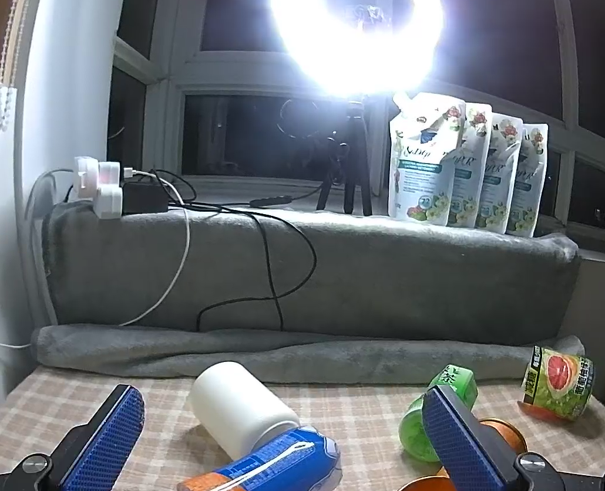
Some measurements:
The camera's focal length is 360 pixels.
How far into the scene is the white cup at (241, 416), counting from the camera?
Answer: 26.8 cm.
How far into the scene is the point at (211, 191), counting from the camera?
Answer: 115.4 cm.
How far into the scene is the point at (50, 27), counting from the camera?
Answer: 38.3 cm.
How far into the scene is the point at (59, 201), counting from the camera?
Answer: 50.2 cm.
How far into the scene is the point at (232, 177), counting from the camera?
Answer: 118.4 cm.
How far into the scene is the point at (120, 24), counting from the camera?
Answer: 76.0 cm.
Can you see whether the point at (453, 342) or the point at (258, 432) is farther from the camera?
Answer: The point at (453, 342).
